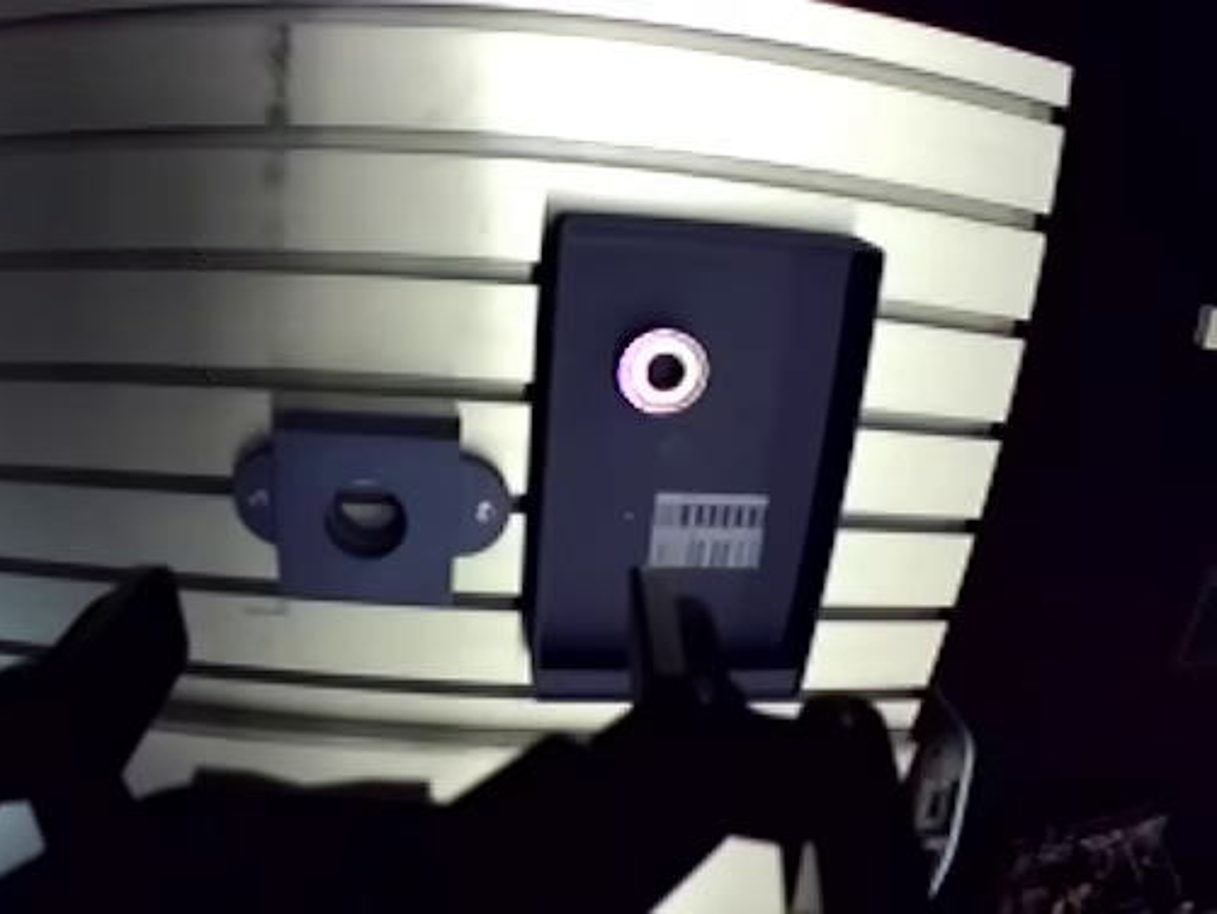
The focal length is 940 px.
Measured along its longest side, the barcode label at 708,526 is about 4.9cm.
